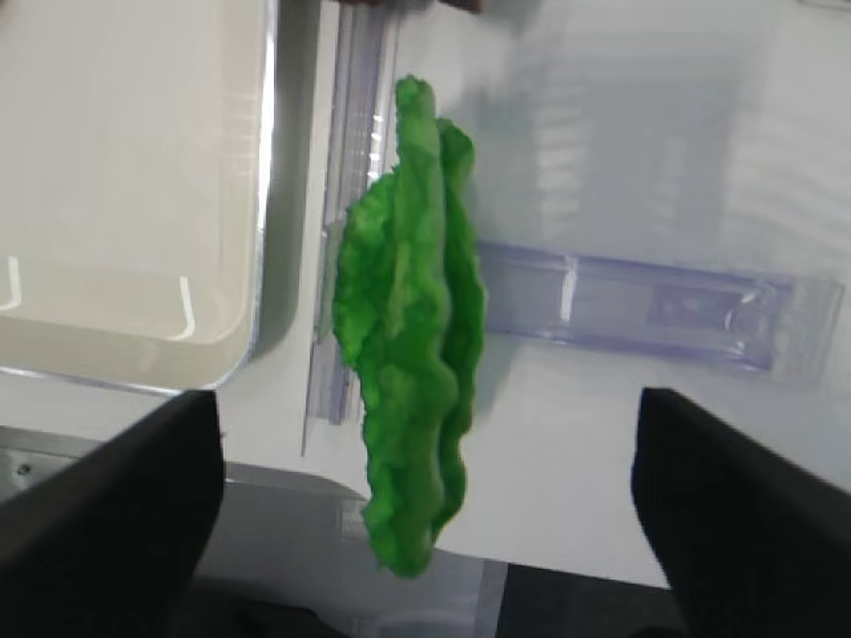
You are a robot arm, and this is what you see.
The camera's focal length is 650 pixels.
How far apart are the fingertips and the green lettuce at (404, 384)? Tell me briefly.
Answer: Around 1.0 centimeters, I'd say.
